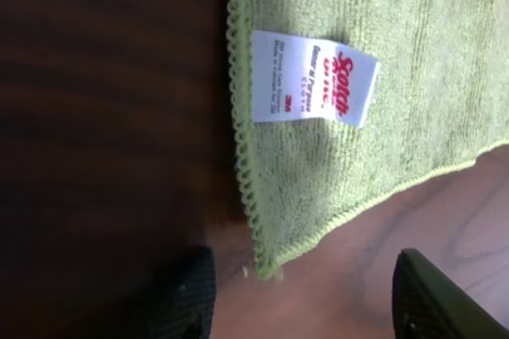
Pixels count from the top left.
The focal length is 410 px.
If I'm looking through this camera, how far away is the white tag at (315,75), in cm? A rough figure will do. 11 cm
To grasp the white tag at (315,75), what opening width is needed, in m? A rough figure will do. 0.02 m
